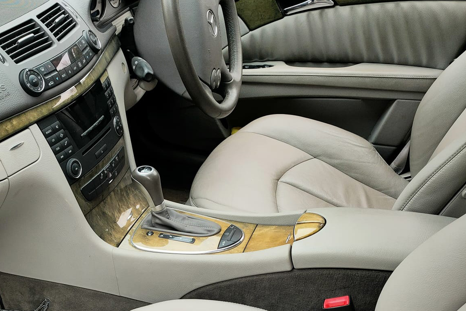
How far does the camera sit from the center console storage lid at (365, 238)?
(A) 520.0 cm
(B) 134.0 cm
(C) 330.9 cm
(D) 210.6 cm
B
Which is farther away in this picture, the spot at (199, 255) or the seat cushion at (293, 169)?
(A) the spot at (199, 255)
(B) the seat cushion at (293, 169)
B
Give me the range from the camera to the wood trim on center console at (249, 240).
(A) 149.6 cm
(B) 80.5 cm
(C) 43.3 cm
A
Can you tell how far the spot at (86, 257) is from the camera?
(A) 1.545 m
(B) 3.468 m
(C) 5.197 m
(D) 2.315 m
A
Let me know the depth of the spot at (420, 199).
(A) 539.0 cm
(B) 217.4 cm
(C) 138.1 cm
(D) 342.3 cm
C
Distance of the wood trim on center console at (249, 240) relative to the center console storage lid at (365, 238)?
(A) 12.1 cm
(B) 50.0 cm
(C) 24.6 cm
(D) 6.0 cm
C
